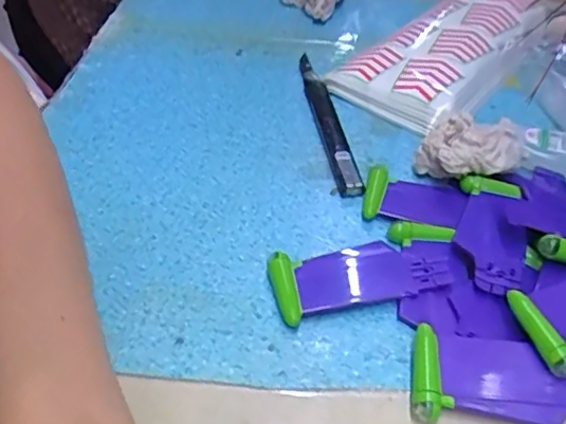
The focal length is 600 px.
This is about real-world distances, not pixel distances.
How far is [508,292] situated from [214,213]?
16.6cm

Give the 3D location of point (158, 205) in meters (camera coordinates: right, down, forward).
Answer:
(-0.073, -0.004, 0.350)

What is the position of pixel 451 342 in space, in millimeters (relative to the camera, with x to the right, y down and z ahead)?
(80, 62, 281)

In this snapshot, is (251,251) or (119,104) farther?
(119,104)

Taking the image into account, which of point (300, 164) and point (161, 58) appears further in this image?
point (161, 58)

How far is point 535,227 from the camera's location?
1.010 feet

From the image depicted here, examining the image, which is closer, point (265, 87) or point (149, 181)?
point (149, 181)

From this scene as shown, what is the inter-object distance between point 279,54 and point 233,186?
0.159 m

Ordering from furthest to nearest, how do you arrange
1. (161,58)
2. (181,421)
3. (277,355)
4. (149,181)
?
1. (161,58)
2. (149,181)
3. (277,355)
4. (181,421)

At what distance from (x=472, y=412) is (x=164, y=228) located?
7.34 inches

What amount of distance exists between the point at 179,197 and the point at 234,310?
0.285 ft

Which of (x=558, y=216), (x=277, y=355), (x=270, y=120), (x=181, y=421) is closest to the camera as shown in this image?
(x=181, y=421)

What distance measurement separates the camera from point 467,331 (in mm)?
284

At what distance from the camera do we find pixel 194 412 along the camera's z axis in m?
0.260

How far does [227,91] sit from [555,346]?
0.276 m

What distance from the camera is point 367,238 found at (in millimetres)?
333

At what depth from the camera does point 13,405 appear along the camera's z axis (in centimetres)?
20.8

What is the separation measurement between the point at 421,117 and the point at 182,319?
21.7 centimetres

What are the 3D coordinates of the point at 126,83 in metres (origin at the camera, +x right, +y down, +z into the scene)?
(-0.114, -0.094, 0.437)

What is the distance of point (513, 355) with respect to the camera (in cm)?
27.2

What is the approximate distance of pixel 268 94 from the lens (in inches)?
16.98

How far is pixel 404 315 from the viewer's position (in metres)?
0.297

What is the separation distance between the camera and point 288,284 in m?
0.298
